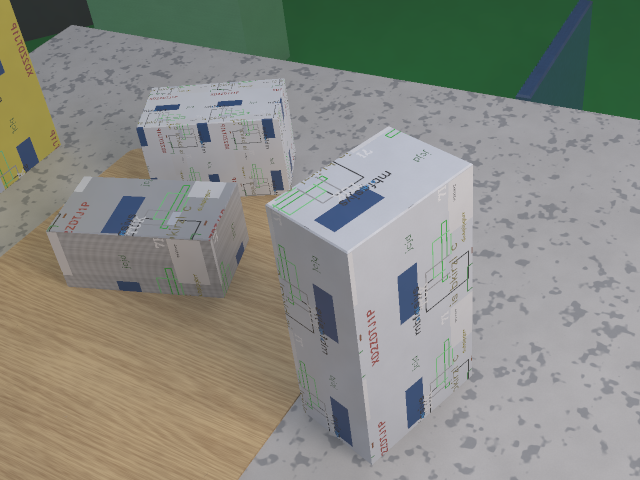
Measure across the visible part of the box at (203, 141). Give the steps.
Real span ≈ 12.7 cm
Opposite edges: (141, 146), (292, 135)
Apparent span = √((292 − 141)² + (146 − 135)²) = 151 px
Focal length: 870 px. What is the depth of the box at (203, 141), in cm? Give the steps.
Depth = focal length × real span ÷ apparent span = 870 × 12.7 ÷ 151 = 73.2 cm
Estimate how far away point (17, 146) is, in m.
0.790
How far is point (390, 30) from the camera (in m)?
2.785
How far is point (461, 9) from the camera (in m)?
2.845
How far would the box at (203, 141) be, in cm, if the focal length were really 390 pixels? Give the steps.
Depth = focal length × real span ÷ apparent span = 390 × 12.7 ÷ 151 = 32.8 cm
